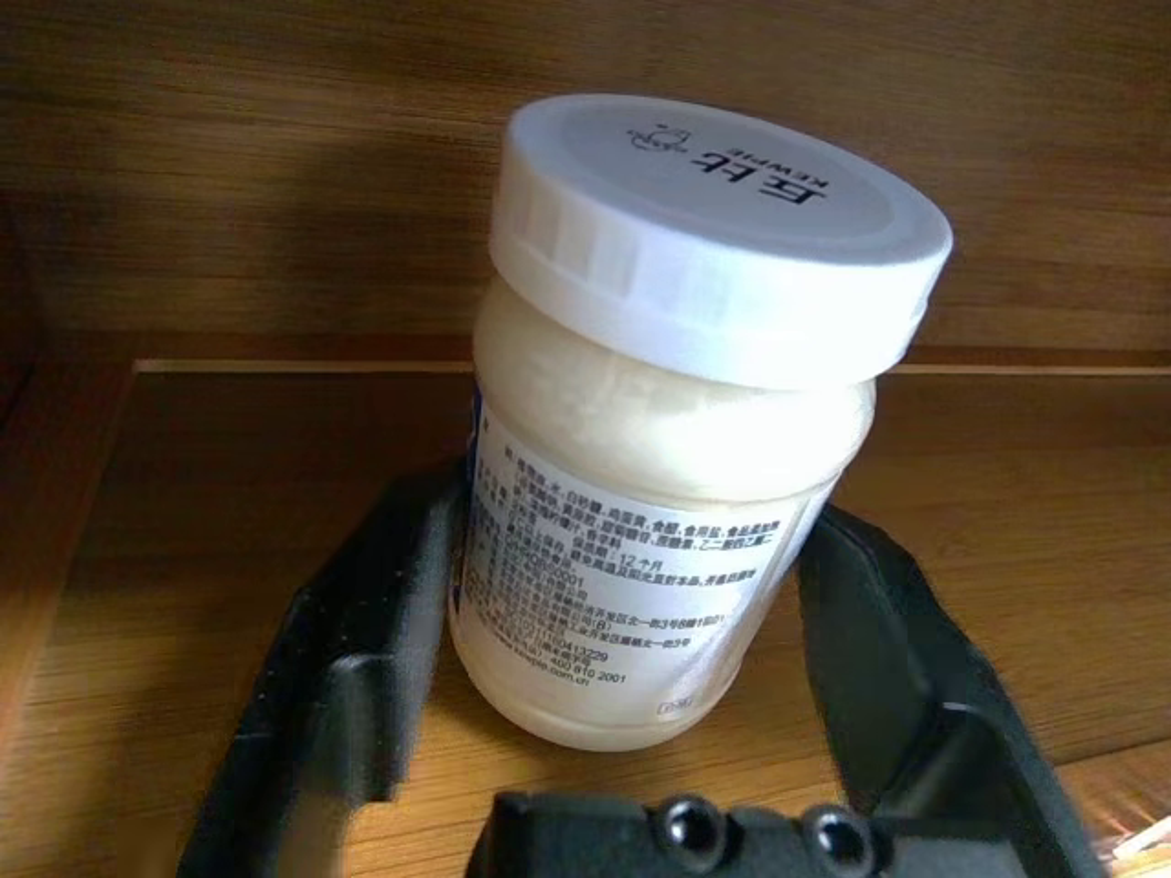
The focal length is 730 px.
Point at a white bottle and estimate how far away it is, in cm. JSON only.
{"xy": [705, 293], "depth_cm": 6.5}
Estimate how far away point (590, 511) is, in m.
0.08
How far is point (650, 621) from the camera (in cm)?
9.0
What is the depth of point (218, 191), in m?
0.15
